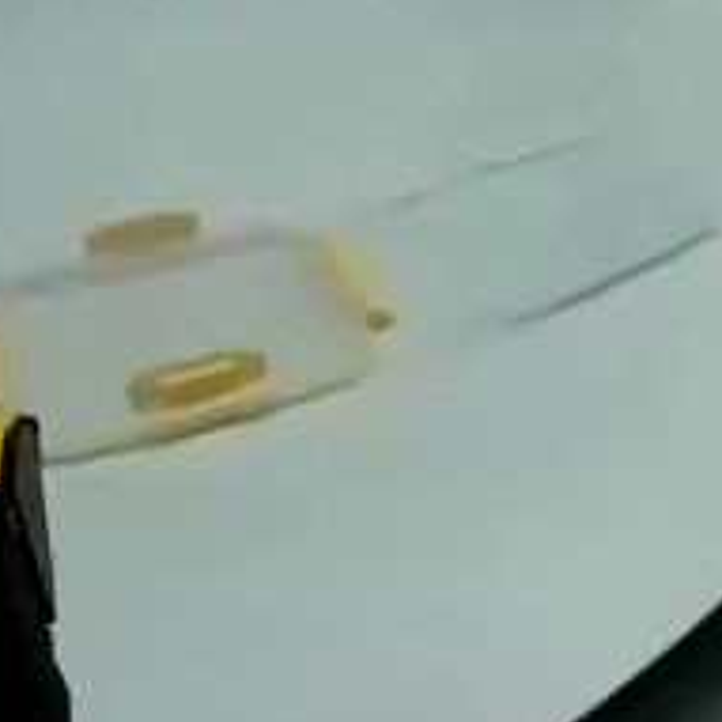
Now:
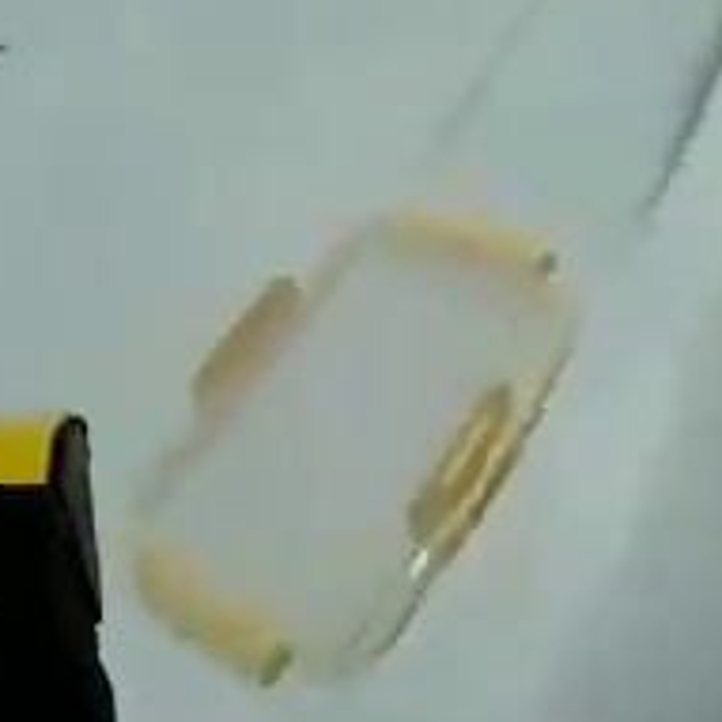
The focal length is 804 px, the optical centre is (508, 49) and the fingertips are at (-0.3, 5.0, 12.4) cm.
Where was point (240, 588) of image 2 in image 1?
[15, 371]
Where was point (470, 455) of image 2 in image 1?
[197, 379]
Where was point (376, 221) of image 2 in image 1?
[302, 233]
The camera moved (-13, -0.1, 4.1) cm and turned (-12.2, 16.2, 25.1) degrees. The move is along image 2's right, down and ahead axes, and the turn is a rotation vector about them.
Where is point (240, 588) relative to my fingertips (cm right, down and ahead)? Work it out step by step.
Match in image 1: (15, 371)
Lens distortion: too large to triangulate
Depth: about 21.7 cm
Right of the camera: about -9.1 cm
Down from the camera: about 18.3 cm
From the fingertips = (right, down, depth) - fingertips = (-9.1, 18.3, 21.7) - (-0.3, 5.0, 12.4) = (-8.8, 13.3, 9.3) cm
Between the fingers? no
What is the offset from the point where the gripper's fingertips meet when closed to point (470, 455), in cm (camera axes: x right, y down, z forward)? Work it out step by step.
Match in image 1: (197, 379)
Lens distortion: large, but it mostly cancels out here
Corrected for the turn = (197, 379) rotated by (12.2, -16.2, -25.1) degrees = (97, 378)
Disparity in x = 97 - 470 = -373 px
Pixels from centre = 97 - 508 = -411 px
Depth = (focal length * move right - pixels from centre * move ahead) / disparity = (804 * (-13) - (-411) * 4.1) / (-373) = (-10452 - (-1685.1)) / (-373) = -8766.9 / (-373) = 23.5 cm
Right of the camera: about -1.2 cm
Down from the camera: about 13.0 cm
From the fingertips = (right, down, depth) - fingertips = (-1.2, 13.0, 23.5) - (-0.3, 5.0, 12.4) = (-0.9, 8.0, 11.1) cm
Between the fingers? no
